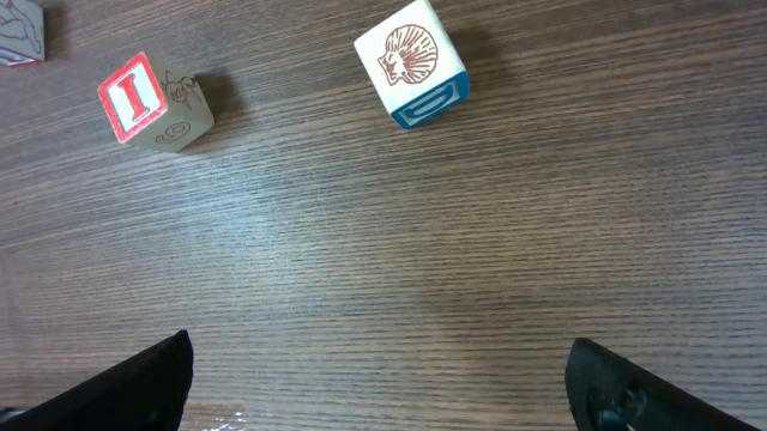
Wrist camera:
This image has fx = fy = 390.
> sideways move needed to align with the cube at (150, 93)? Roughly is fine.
10 cm left
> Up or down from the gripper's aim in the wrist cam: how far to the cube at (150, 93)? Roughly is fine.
5 cm up
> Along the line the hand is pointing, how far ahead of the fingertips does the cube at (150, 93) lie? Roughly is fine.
about 10 cm
